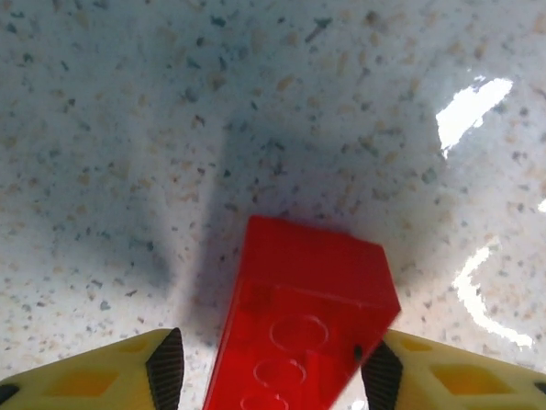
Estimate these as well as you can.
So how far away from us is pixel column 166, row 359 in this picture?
3.1 inches
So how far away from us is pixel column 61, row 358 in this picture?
5.0 inches
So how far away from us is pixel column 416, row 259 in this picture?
3.6 inches
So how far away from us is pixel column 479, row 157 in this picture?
2.9 inches
